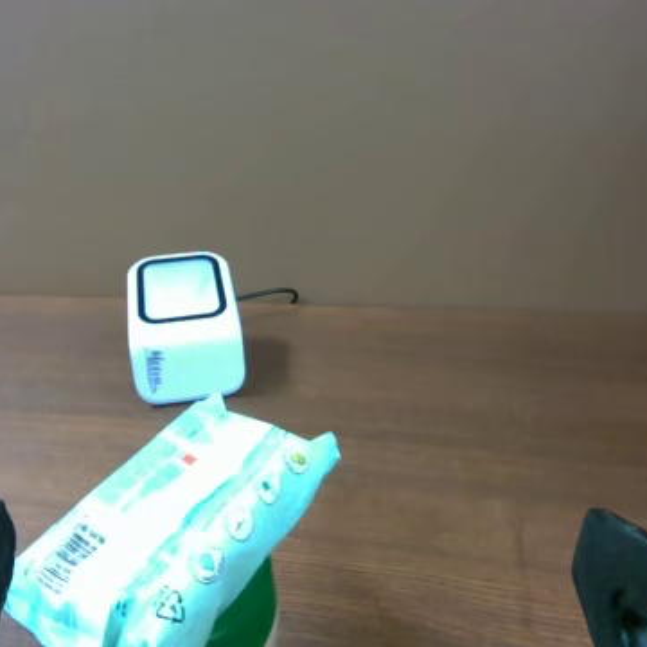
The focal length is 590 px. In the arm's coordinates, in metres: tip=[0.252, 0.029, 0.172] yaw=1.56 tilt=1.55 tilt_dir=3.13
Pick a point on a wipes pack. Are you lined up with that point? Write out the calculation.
Wipes pack: pixel (142, 565)
Going straight down, the gripper lands: below the image
Gap right in the image ≈ -0.051 m
Gap up in the image ≈ 0.062 m
Image right, in the arm's axes = (cos(yaw), sin(yaw)) = (cos(1.56), sin(1.56)) = (0.011, 1.000)
Image up, in the arm's axes = (-sin(yaw), cos(yaw)) = (-1.000, 0.011)
Move = gap right · image right + gap up · image up = -0.051 · (0.011, 1.000) + 0.062 · (-1.000, 0.011) = (-0.063, -0.050) m
Target = tip + move = (0.252, 0.029) + (-0.063, -0.050) = (0.189, -0.021) m
Length of the move = √((-0.063)² + (-0.050)²) = 0.080 m
Lined up (within 0.02 m)? 0.080 ≥ 0.02, so no
